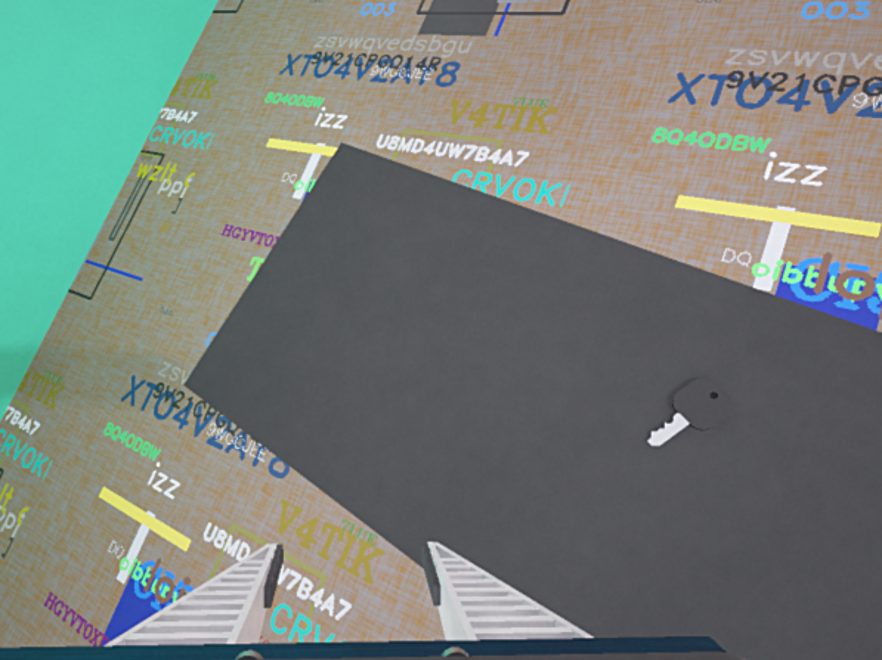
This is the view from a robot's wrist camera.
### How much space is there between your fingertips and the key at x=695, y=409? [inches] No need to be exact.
9 in

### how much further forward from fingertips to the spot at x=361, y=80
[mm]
338 mm

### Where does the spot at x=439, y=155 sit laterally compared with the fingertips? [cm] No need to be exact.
right 7 cm

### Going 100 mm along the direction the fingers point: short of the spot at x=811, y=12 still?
yes

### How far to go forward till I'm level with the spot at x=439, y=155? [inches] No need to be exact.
11 in

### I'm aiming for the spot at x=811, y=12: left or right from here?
right

